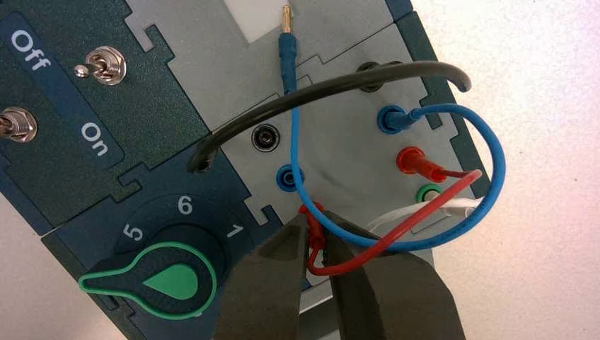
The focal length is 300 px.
The estimated length of the green knob located at (153, 280) is 55 mm.
From the viewpoint of this photo, the green knob located at (153, 280) is 139 mm away.
